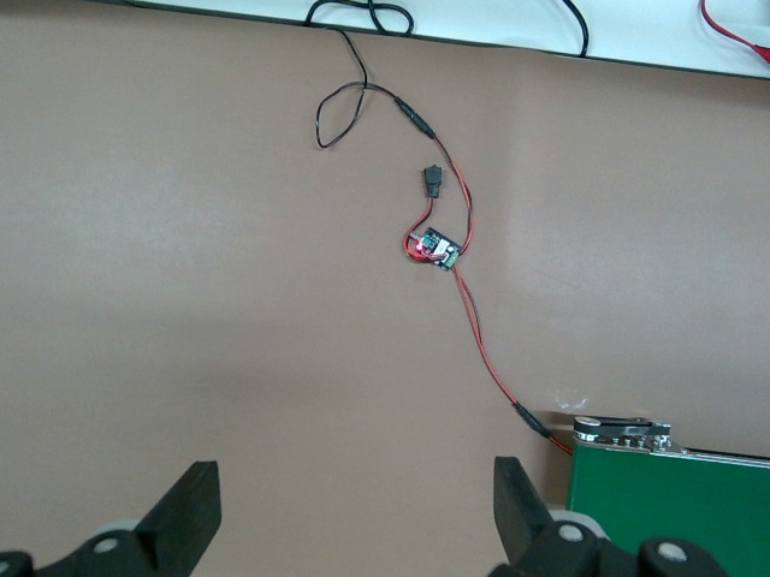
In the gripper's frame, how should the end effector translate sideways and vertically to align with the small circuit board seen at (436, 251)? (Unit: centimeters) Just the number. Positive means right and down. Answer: [6.7, -7.8]
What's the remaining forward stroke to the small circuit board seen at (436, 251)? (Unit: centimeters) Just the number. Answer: 41.4
